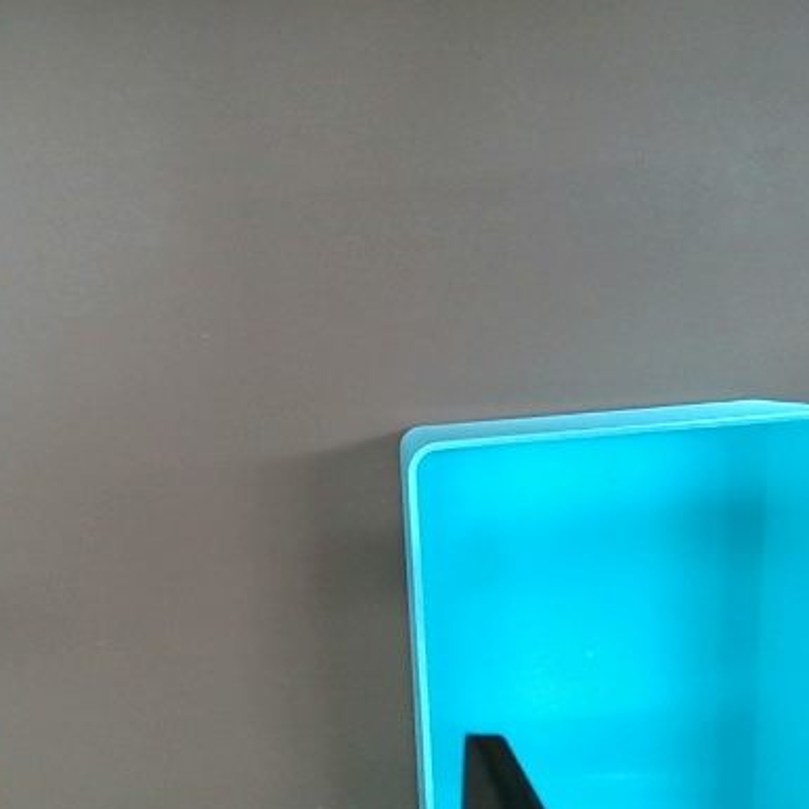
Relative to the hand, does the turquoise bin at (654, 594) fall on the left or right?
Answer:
right
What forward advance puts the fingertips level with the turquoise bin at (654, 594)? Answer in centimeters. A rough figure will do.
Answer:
34 centimeters
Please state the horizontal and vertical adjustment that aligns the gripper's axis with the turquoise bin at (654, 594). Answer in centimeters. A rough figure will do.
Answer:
right: 25 centimeters, down: 7 centimeters
